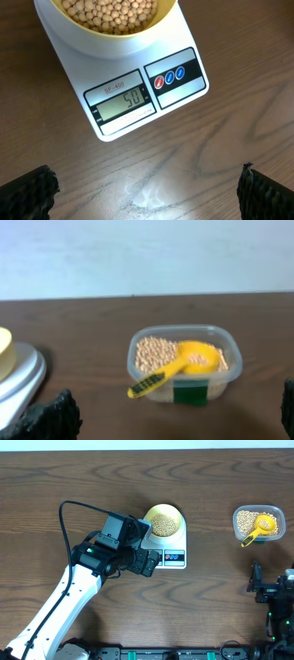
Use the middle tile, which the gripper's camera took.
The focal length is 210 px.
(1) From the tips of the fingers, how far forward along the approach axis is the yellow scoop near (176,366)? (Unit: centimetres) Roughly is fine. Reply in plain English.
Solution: The approach depth from the fingertips to the yellow scoop near (176,366) is about 15 cm.
